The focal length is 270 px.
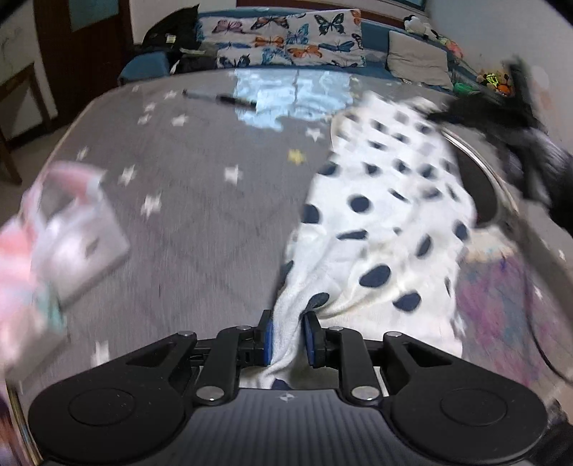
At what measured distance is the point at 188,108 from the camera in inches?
13.83

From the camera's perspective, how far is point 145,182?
25.4 cm

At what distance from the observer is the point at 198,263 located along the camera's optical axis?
0.680 feet

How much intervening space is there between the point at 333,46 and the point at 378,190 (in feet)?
5.866

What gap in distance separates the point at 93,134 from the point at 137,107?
0.095 m

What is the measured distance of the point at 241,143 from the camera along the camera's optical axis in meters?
0.301

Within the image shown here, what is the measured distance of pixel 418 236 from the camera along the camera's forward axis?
232 mm

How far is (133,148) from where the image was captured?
28.9 cm

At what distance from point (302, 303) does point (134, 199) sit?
7.97 inches

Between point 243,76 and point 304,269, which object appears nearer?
point 304,269

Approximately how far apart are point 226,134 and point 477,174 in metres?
0.383

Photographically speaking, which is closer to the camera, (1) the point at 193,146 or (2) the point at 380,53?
(1) the point at 193,146

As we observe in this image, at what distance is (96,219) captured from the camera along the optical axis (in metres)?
0.157

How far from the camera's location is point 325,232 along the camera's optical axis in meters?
0.220

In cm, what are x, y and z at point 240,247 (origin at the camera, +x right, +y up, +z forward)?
(-4.0, 0.3, 22.0)

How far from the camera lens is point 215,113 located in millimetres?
342

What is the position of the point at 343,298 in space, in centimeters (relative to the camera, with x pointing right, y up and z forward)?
(3.8, -3.3, 18.3)

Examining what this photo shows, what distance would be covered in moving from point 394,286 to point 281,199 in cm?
13.2

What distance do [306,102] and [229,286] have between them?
13.17 inches

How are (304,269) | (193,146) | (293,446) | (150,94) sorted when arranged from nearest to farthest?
1. (293,446)
2. (304,269)
3. (193,146)
4. (150,94)

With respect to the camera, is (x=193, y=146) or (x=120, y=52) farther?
(x=120, y=52)

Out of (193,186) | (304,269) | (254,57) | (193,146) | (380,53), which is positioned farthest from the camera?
(380,53)

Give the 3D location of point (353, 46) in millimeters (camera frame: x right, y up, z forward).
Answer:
(461, 1453, 1440)
